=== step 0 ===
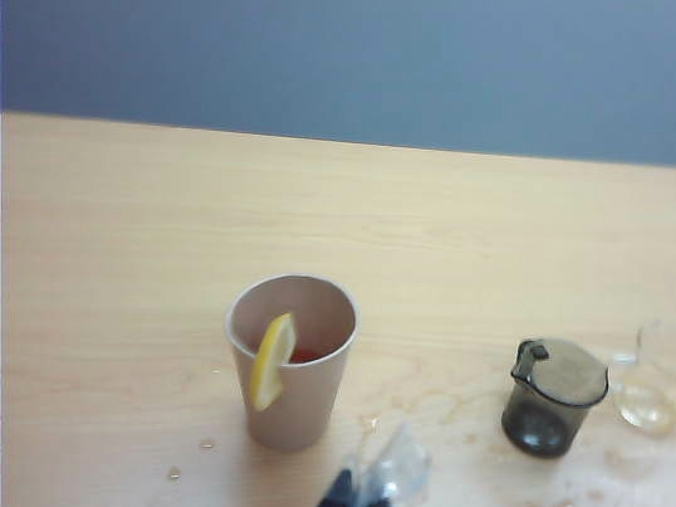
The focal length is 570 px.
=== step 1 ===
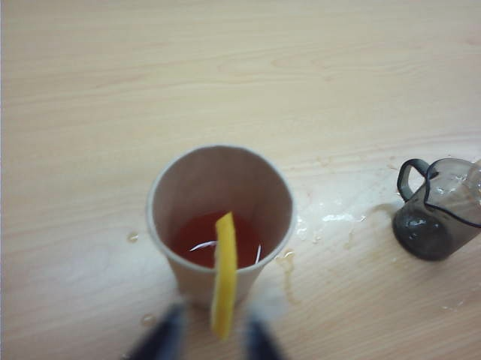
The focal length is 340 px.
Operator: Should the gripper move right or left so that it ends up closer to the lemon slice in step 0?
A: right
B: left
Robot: B: left
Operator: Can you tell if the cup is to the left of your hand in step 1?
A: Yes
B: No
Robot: A: Yes
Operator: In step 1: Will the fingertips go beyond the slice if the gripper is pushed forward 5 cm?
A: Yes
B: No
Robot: A: Yes
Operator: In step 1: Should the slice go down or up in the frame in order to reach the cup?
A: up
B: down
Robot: A: up
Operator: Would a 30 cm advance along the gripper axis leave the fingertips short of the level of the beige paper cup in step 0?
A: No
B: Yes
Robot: A: No
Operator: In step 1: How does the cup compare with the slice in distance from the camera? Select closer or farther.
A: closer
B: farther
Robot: B: farther
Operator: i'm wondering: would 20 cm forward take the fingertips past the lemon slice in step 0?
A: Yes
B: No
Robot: A: Yes
